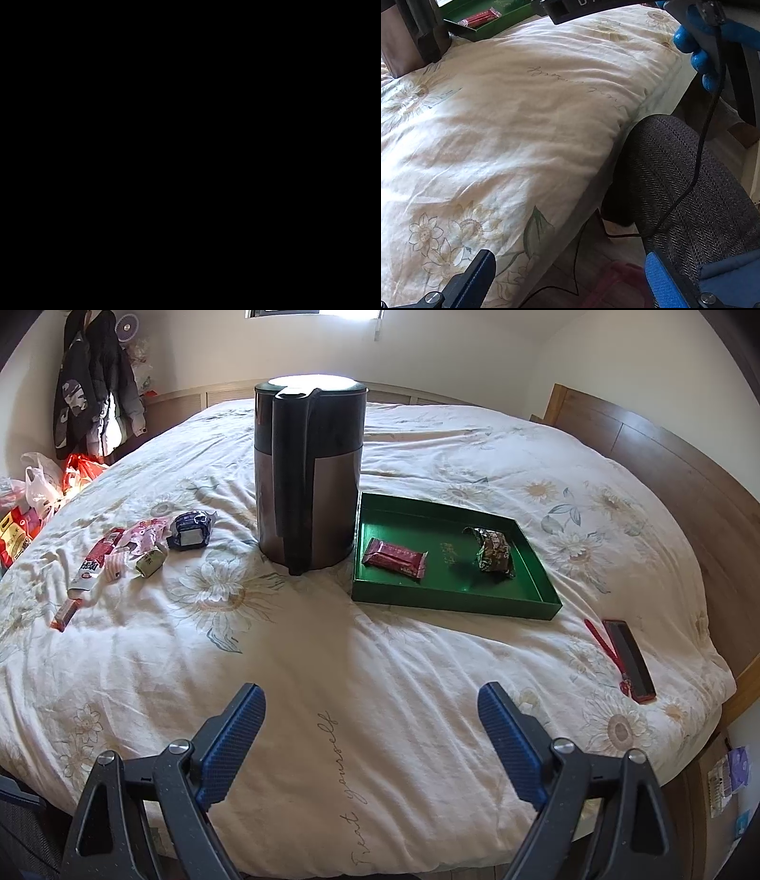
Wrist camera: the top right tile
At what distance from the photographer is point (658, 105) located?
1.401 ft

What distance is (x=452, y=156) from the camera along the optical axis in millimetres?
216

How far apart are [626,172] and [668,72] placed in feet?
0.734

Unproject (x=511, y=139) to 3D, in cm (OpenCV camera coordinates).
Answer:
(-6.5, -1.7, 23.8)

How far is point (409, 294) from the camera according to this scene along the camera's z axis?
0.475 ft

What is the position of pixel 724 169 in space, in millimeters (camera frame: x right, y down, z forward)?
(196, 10, 230)

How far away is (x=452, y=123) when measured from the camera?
0.229 m

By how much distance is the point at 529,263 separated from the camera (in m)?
0.198

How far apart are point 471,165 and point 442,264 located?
10.7cm

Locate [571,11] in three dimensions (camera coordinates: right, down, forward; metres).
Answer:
(0.001, -0.083, 0.107)

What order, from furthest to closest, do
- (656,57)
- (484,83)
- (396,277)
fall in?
1. (656,57)
2. (484,83)
3. (396,277)

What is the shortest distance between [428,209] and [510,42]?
274 millimetres

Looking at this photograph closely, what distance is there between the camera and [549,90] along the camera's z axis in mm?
274

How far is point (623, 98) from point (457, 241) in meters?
0.265

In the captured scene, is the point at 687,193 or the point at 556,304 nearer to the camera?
the point at 687,193

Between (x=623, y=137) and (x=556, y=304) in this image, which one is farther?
(x=556, y=304)

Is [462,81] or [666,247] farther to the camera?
[462,81]

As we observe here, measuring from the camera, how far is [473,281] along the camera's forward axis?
0.259ft

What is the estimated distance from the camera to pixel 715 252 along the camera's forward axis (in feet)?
0.598

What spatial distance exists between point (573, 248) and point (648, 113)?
1.590ft

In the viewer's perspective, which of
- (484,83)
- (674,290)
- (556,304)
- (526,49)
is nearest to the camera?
(674,290)

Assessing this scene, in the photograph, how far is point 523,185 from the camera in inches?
8.38

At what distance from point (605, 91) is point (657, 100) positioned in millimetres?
177
